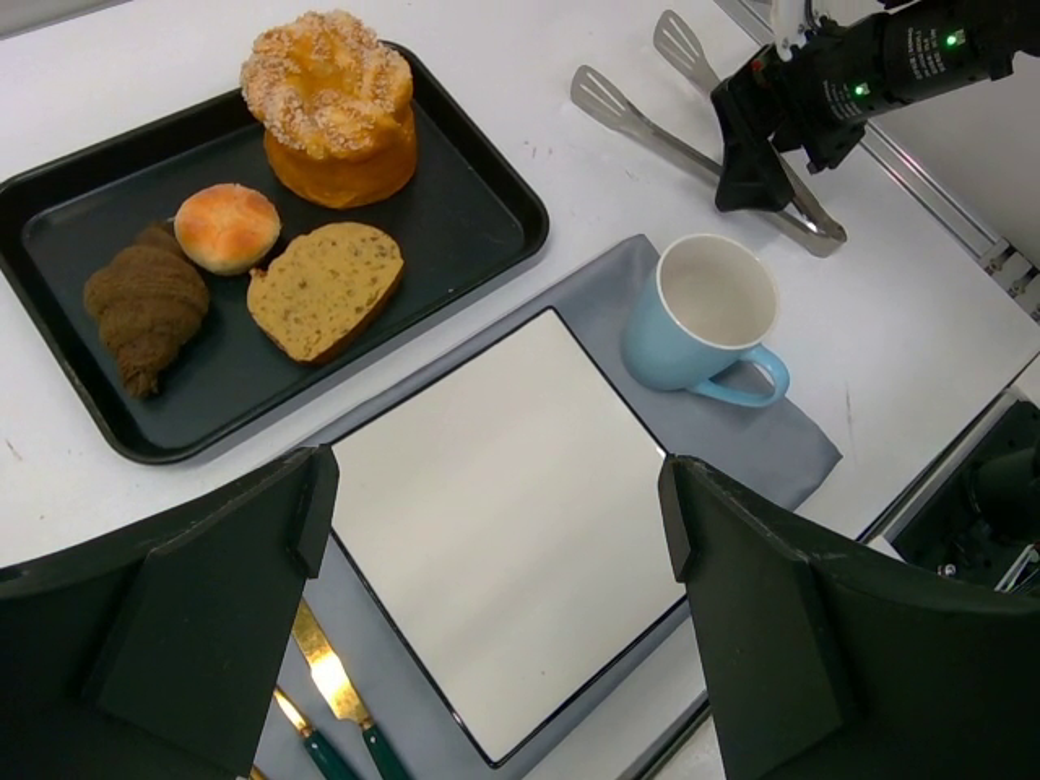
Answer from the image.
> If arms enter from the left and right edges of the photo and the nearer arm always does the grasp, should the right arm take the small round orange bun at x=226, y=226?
No.
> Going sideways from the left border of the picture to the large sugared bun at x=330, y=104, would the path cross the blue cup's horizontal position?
No.
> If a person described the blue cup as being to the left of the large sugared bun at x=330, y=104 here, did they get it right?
No.
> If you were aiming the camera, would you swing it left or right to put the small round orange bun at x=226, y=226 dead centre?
Left.
